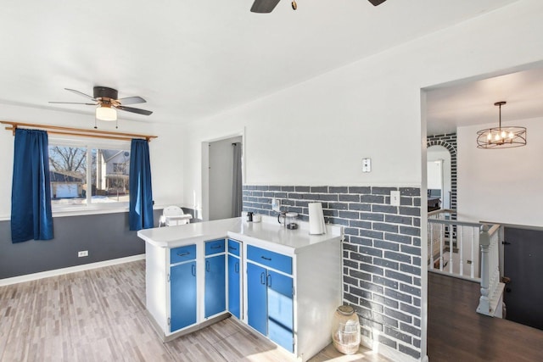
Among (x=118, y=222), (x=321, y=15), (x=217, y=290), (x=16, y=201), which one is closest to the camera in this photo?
(x=321, y=15)

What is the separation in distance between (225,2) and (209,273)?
228 cm

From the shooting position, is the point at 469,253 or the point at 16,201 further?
the point at 469,253

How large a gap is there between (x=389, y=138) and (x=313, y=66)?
39.1 inches

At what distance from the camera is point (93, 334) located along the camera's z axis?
2473mm

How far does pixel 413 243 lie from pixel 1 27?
3.38 m

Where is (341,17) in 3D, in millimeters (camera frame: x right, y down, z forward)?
(468, -1094, 1724)

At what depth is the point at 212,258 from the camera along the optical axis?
262cm

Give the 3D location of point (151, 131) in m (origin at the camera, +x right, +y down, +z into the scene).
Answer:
(-2.29, -0.94, 4.91)

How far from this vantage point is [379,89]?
2215mm

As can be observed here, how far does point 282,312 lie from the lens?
215 centimetres

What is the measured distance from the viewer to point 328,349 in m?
2.27

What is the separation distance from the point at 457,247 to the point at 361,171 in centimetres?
454

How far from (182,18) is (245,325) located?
271cm

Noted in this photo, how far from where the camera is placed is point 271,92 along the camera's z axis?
3.19m

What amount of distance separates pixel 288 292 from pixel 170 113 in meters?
3.45

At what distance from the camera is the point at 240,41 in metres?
2.01

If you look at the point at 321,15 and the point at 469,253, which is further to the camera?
the point at 469,253

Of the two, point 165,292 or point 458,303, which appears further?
point 458,303

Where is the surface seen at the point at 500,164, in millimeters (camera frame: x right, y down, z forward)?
(4085, -288, 4609)

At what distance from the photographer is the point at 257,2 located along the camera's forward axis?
3.87 ft

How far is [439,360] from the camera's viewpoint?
6.89 feet

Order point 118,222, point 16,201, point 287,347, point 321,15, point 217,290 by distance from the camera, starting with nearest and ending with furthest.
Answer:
1. point 321,15
2. point 287,347
3. point 217,290
4. point 16,201
5. point 118,222
